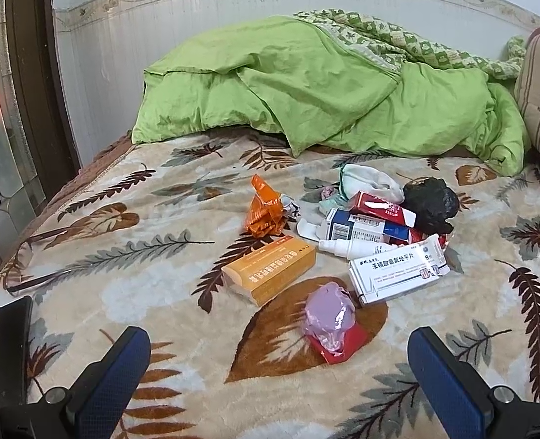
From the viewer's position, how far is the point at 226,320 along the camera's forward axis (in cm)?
28.6

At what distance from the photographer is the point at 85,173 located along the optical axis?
2.212ft

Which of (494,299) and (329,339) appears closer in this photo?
(329,339)

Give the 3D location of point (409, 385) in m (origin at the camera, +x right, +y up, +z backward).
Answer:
(0.119, -0.141, -0.212)

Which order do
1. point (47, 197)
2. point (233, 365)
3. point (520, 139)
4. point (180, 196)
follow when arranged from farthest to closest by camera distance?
point (47, 197)
point (520, 139)
point (180, 196)
point (233, 365)

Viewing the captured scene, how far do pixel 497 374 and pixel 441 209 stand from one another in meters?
0.234

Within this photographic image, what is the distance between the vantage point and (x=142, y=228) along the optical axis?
1.448 feet

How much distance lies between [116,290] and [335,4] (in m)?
1.012

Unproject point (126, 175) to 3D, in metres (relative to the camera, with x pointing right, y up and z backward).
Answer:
(-0.321, 0.101, -0.621)

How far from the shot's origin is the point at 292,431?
19.1 cm

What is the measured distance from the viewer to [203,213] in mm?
463

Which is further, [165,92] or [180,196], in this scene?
[165,92]

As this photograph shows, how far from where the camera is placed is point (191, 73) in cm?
70.6

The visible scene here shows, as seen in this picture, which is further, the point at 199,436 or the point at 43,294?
the point at 43,294

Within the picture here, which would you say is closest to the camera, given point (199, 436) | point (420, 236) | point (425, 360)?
point (425, 360)

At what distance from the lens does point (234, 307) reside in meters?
0.302

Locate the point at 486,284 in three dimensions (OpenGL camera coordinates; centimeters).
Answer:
(27.6, -7.8, -30.9)

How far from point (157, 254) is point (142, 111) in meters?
0.579

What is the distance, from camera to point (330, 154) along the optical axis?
67.9 cm

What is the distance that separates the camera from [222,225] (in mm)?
436

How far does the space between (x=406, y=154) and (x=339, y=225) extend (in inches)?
16.17

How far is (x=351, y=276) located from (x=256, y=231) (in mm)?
137

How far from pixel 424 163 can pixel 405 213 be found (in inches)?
13.73
